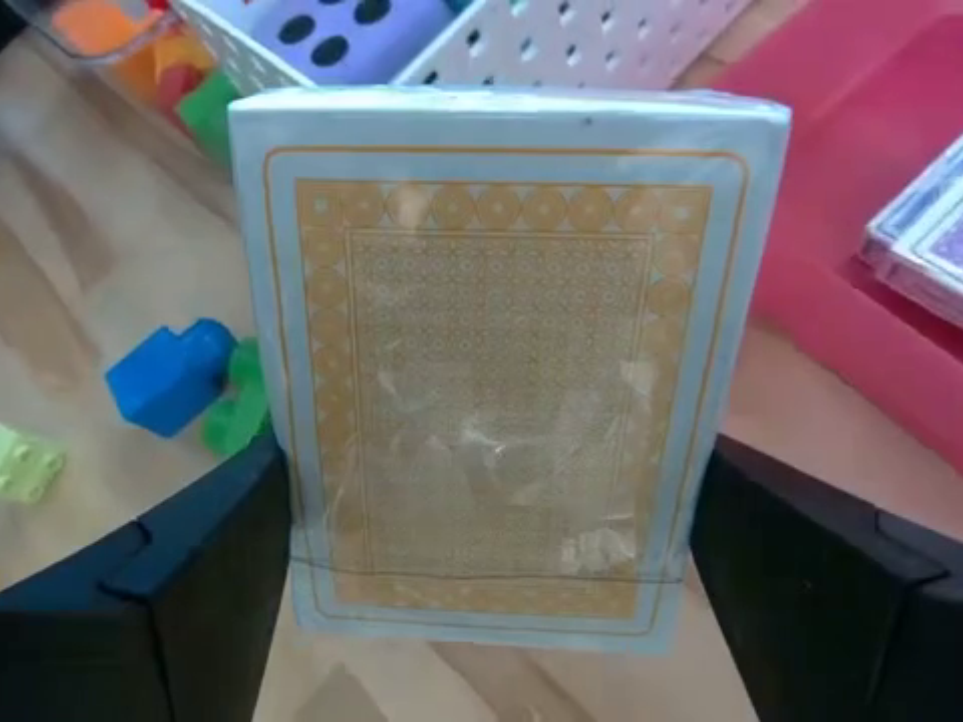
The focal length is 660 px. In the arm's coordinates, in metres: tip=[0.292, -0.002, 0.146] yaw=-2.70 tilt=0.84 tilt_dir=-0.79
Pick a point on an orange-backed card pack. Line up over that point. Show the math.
Orange-backed card pack: pixel (492, 359)
Where the gripper would land: (503, 468)
Offset right in the image ≈ 0.006 m
Offset up in the image ≈ 0.008 m
Image right, in the arm's axes = (cos(yaw), sin(yaw)) = (cos(-2.70), sin(-2.70)) = (-0.904, -0.427)
Image up, in the arm's axes = (-sin(yaw), cos(yaw)) = (0.427, -0.904)
Move = offset right × image right + offset up × image up = 0.006 × (-0.904, -0.427) + 0.008 × (0.427, -0.904) = (-0.002, -0.010) m
New position = tip + move = (0.292, -0.002) + (-0.002, -0.010) = (0.290, -0.012) m
Distance to move = √((-0.002)² + (-0.010)²) = 0.010 m
Lined up before the move (within 0.02 m)? 0.010 < 0.02, so yes
